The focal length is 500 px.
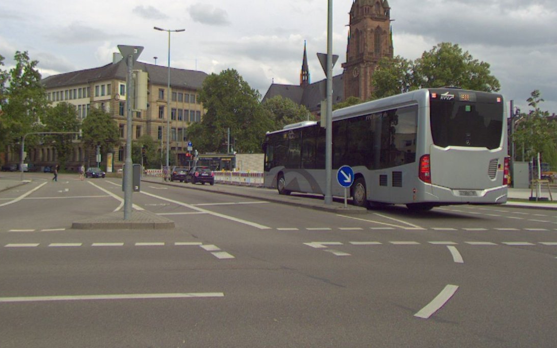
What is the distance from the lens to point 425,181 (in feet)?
41.1

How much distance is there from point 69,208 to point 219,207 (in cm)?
434

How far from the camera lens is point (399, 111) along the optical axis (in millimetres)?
14369

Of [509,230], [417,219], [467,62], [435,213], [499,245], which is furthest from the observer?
[467,62]

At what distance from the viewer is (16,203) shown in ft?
53.0

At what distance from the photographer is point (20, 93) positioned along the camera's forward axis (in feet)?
187

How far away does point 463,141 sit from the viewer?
12902 mm

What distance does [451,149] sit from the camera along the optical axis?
12.8 metres

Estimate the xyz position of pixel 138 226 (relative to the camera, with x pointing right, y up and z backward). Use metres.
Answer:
(-2.71, -0.98, -9.47)

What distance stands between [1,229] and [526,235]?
9.92 meters

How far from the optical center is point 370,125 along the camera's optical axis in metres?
16.7

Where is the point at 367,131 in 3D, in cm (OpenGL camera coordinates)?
(271, 127, -1583)

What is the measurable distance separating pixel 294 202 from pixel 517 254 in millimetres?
8682

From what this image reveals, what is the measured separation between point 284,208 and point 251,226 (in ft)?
13.4

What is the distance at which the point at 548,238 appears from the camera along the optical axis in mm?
9733

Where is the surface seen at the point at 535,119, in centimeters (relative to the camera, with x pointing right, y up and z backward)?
(1373, 287, -2850)

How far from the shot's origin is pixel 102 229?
900 centimetres

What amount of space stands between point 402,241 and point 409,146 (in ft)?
14.9

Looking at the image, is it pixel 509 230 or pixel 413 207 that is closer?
pixel 509 230

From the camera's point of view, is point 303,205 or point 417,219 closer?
point 417,219

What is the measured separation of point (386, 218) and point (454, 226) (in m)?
1.56

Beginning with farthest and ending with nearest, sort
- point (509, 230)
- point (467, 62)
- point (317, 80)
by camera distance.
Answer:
1. point (467, 62)
2. point (317, 80)
3. point (509, 230)

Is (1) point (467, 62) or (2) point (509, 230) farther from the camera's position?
(1) point (467, 62)
